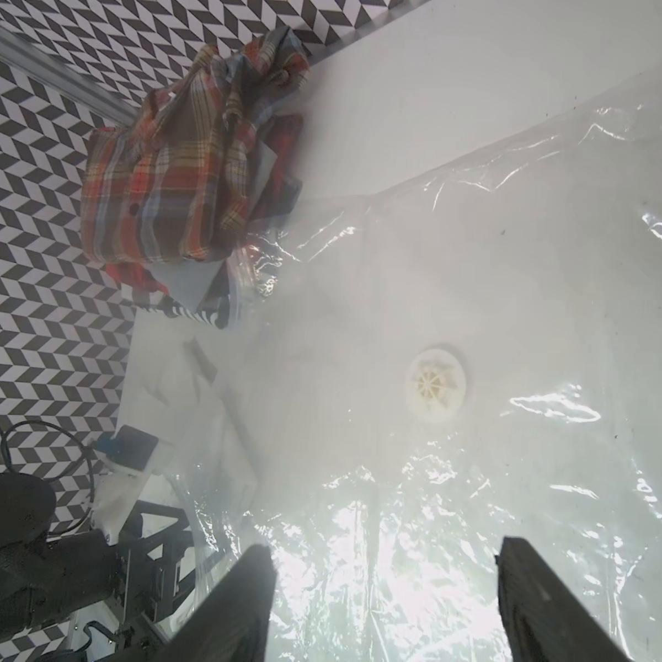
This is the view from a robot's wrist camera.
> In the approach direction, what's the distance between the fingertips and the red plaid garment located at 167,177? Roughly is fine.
about 35 centimetres
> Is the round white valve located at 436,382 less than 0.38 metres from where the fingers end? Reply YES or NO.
YES
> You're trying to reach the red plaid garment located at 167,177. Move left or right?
left
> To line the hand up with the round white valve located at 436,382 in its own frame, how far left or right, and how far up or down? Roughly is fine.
right by 7 centimetres, then down by 7 centimetres
